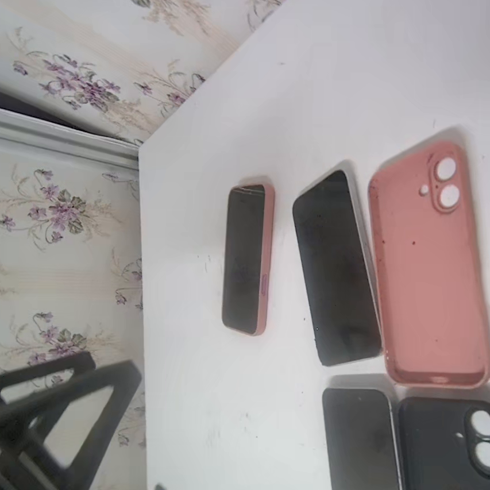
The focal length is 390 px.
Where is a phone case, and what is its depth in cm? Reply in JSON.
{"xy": [434, 328], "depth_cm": 26.7}
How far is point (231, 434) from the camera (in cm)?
45.3
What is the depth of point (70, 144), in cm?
64.4
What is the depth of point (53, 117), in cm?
64.9
